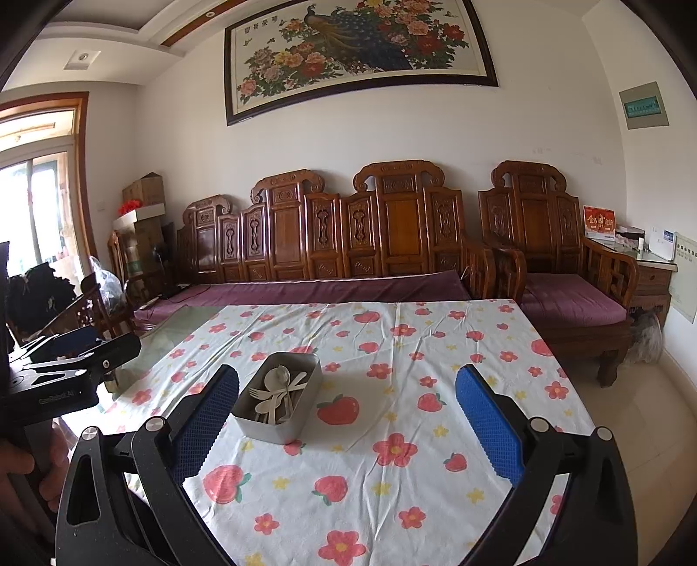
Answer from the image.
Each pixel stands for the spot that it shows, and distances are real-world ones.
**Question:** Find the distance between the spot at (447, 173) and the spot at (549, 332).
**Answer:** Straight line: 1.03 m.

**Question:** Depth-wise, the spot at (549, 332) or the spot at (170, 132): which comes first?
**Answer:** The spot at (549, 332) is closer to the camera.

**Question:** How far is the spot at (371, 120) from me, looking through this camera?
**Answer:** It's roughly 1.35 m from the lens.

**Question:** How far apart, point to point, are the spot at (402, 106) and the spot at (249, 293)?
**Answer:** About 1.43 m.

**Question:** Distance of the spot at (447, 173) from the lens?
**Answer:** I'd estimate 1.36 m.

